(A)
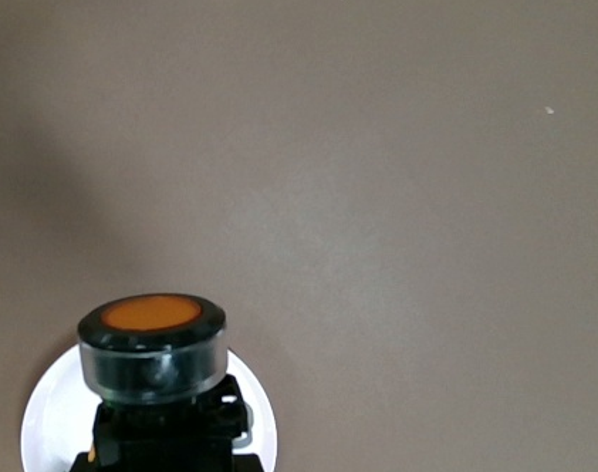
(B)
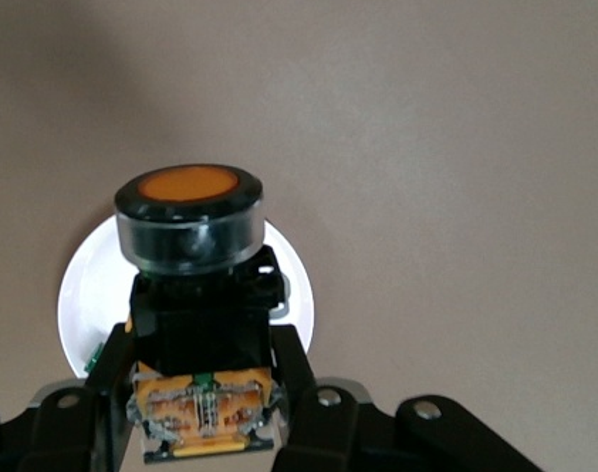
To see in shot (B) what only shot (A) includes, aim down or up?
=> up
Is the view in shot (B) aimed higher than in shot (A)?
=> no
